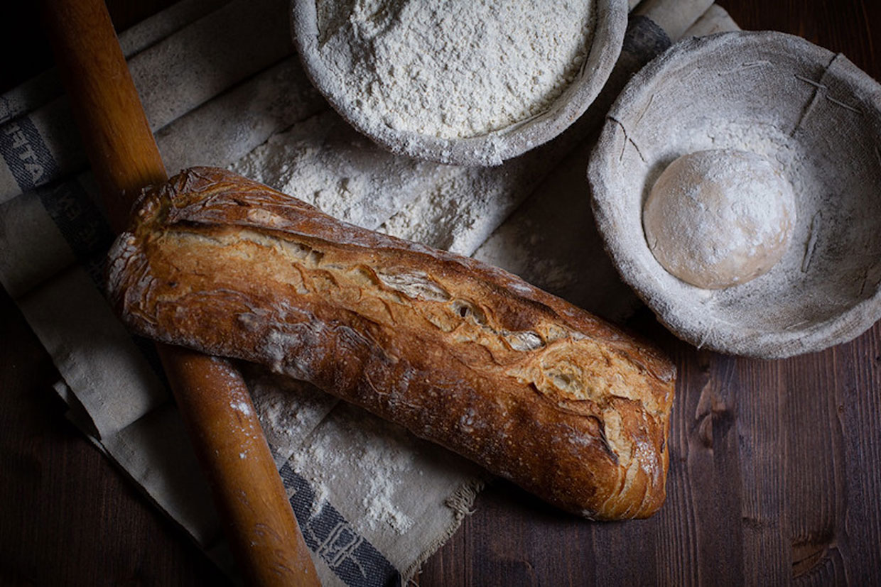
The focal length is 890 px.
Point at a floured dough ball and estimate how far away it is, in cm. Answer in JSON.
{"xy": [720, 217], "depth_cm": 54.7}
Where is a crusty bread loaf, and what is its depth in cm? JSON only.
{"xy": [403, 338], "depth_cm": 52.1}
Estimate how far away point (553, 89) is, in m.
0.556
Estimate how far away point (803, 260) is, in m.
0.589
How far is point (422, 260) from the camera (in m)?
0.538
